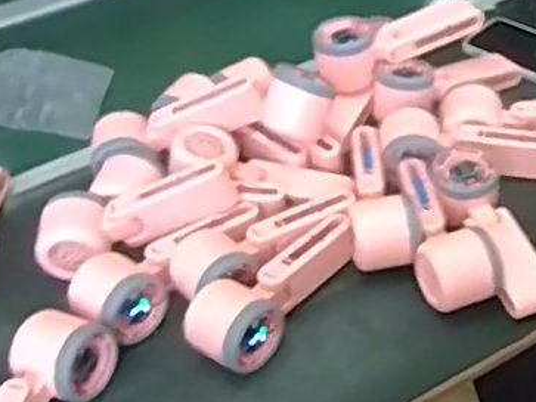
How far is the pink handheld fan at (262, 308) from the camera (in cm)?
67.9
